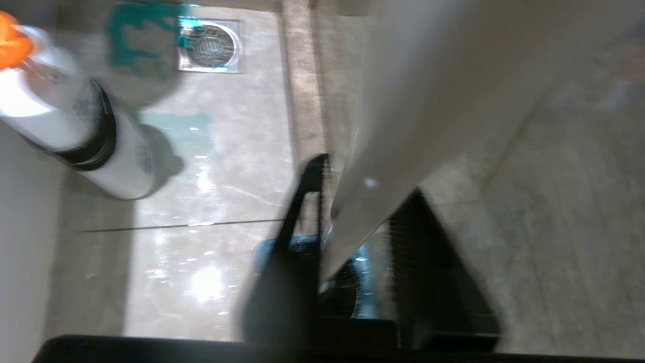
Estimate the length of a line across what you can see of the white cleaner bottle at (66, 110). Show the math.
Actual span ~ 7.0 cm
Edges: (36, 146), (93, 80)
Apparent span = sqrt((93 - 36)**2 + (146 - 80)**2) = 87 px
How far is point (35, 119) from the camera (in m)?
0.229
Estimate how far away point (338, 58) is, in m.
0.509
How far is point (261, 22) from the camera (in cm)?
55.6
